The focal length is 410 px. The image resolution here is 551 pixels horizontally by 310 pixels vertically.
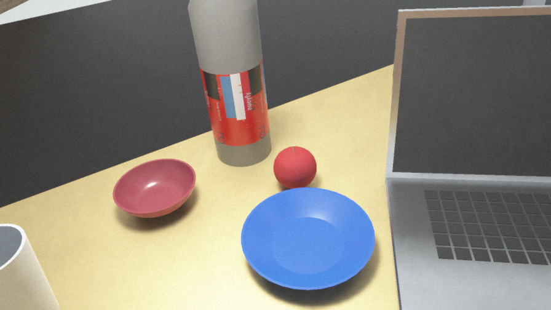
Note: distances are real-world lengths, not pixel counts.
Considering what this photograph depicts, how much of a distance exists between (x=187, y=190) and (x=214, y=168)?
69 millimetres

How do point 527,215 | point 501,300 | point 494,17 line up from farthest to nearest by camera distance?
1. point 527,215
2. point 494,17
3. point 501,300

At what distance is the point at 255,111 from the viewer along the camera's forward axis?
0.580 meters

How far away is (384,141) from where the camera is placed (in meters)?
0.653

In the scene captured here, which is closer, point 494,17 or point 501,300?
point 501,300

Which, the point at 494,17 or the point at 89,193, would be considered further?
the point at 89,193

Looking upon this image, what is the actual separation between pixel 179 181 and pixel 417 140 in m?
0.336

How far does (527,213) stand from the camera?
0.495 metres

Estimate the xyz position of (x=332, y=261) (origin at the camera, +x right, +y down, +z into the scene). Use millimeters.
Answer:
(65, 122, 471)

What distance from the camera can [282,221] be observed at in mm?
524

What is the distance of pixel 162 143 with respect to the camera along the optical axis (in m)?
2.201

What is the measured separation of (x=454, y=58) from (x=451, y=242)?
8.43 inches

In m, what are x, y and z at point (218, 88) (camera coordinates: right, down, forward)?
(-0.077, -0.089, 0.551)

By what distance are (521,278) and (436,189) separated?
0.148 meters

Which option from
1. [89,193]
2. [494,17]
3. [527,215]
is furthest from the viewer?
[89,193]

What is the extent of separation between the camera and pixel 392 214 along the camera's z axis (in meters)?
0.511

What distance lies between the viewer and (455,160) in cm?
54.0

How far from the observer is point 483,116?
1.669 feet

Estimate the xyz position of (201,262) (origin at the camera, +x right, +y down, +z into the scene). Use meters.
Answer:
(-0.088, 0.128, 0.488)

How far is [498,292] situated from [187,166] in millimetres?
409

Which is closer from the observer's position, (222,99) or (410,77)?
(410,77)

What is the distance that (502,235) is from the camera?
0.471m

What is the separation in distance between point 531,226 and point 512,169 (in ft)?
0.280
